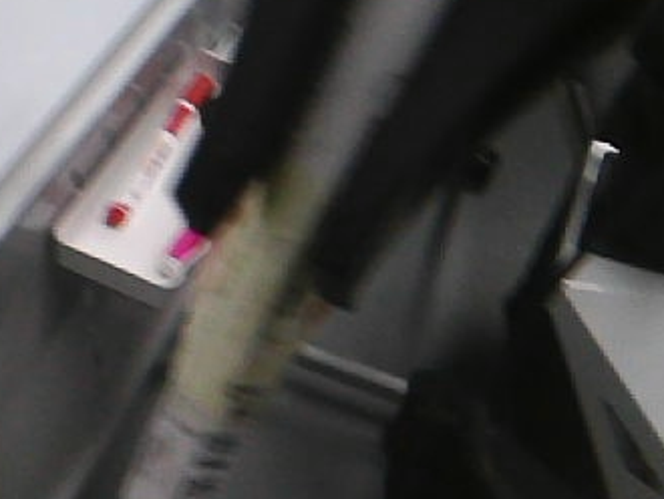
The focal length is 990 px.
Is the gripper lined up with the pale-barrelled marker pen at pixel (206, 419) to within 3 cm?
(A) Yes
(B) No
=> A
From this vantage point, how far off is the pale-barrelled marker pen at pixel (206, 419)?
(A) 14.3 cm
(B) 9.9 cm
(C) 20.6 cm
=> A
